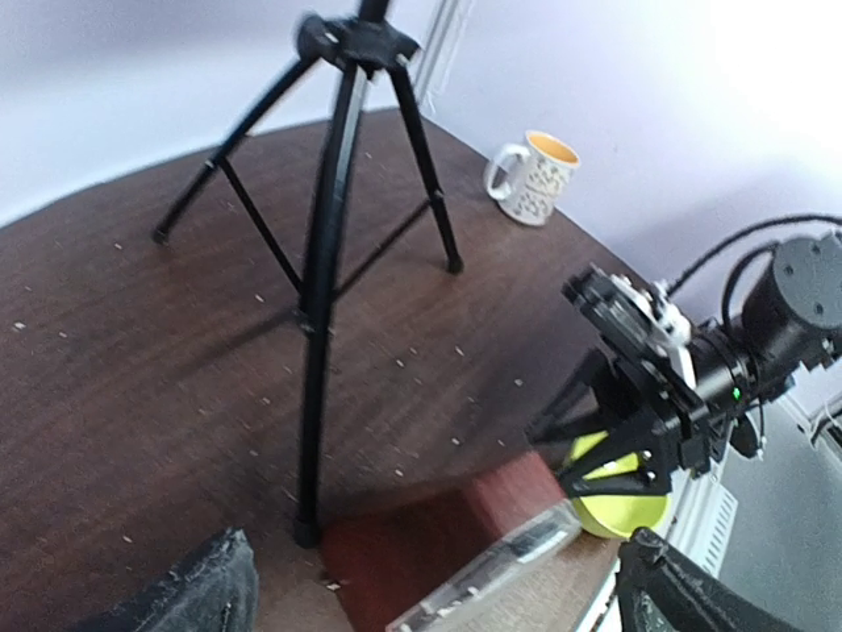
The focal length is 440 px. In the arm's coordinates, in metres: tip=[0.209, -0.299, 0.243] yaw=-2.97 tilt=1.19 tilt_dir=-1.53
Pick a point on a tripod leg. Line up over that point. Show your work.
Tripod leg: pixel (299, 69)
Going straight down, the gripper lands at: (332, 622)
Offset right in the picture ≈ -0.093 m
Offset up in the picture ≈ 0.243 m
Picture right, in the arm's axes = (cos(yaw), sin(yaw)) = (cos(-2.97), sin(-2.97)) = (-0.985, -0.171)
Picture up, in the arm's axes = (-sin(yaw), cos(yaw)) = (0.171, -0.985)
Move = offset right * picture right + offset up * picture up = -0.093 * (-0.985, -0.171) + 0.243 * (0.171, -0.985) = (0.133, -0.223) m
Target = tip + move = (0.209, -0.299) + (0.133, -0.223) = (0.342, -0.522) m
Length of the move = sqrt(0.133^2 + (-0.223)^2) = 0.260 m
Lined up before moving (within 0.02 m)? 0.260 >= 0.02, so no
